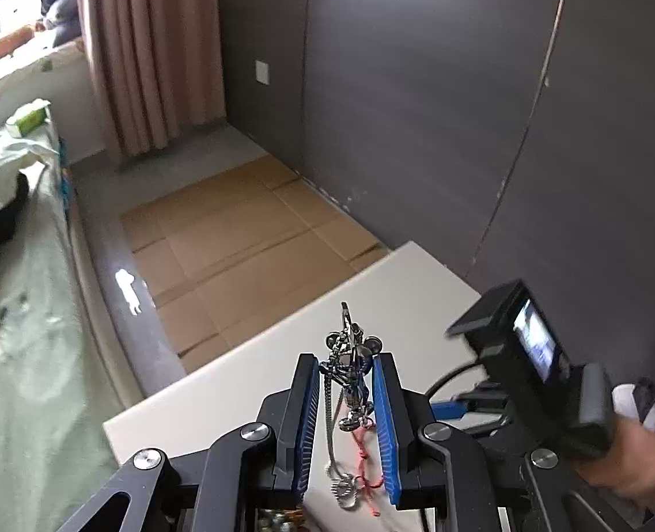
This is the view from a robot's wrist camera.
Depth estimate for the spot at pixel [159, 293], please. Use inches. 37.0
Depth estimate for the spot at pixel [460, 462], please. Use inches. 2.5
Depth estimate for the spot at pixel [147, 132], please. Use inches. 52.3
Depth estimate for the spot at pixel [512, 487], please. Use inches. 2.3
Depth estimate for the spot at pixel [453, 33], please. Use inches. 22.6
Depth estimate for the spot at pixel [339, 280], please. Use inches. 39.0
